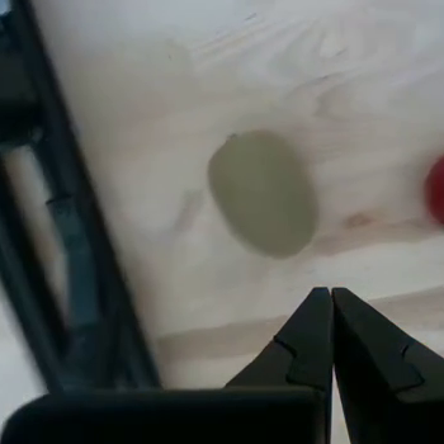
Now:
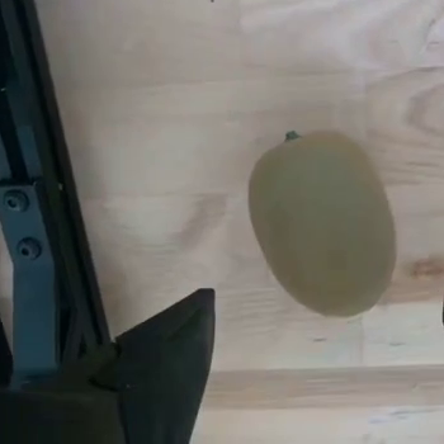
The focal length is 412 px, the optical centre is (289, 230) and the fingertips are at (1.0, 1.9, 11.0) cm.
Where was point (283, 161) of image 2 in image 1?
[228, 155]
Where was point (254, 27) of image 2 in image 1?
[202, 71]
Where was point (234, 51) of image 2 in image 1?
[191, 89]
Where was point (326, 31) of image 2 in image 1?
[249, 64]
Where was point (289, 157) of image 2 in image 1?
[232, 152]
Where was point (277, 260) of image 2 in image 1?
[235, 222]
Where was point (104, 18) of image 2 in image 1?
[105, 84]
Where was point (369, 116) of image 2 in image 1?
[290, 116]
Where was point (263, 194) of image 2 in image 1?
[219, 180]
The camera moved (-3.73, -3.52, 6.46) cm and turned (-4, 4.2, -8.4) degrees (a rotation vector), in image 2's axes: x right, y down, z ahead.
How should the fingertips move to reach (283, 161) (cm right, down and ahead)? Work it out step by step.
In image 1: (228, 155)
Lens distortion: small
Without the rotation = (228, 155) rotated by (4, -4.2, 8.4) degrees = (210, 113)
Parallax in x = 210 - 283 = -73 px
Pixels from centre = 210 - 289 = -79 px
Depth = (focal length * move right - pixels from centre * move ahead) / parallax = (412 * (-3.73) - (-79) * 6.46) / (-73) = (-1536.76 - (-510.34)) / (-73) = -1026.42 / (-73) = 14.1 cm
Right of the camera = (x - centre x) * depth / focal length = (283 - 289) * 14.1 / 412 = -0.2 cm
Down from the camera = (y - centre y) * depth / focal length = (161 - 230) * 14.1 / 412 = -2.4 cm
From the fingertips = (right, down, depth) - fingertips = (-0.2, -2.4, 14.1) - (1.0, 1.9, 11.0) = (-1.2, -4.3, 3.1) cm
Between the fingers? no
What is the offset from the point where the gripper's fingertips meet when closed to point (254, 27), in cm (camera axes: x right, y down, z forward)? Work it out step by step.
In image 1: (202, 71)
Lens distortion: small
Without the rotation = (202, 71) rotated by (4, -4.2, 8.4) degrees = (194, 20)
Parallax in x = 194 - 254 = -60 px
Pixels from centre = 194 - 289 = -95 px
Depth = (focal length * move right - pixels from centre * move ahead) / parallax = (412 * (-3.73) - (-95) * 6.46) / (-60) = (-1536.76 - (-613.7)) / (-60) = -923.06 / (-60) = 15.4 cm
Right of the camera = (x - centre x) * depth / focal length = (254 - 289) * 15.4 / 412 = -1.3 cm
Down from the camera = (y - centre y) * depth / focal length = (27 - 230) * 15.4 / 412 = -7.6 cm
From the fingertips = (right, down, depth) - fingertips = (-1.3, -7.6, 15.4) - (1.0, 1.9, 11.0) = (-2.3, -9.5, 4.4) cm
Between the fingers? no
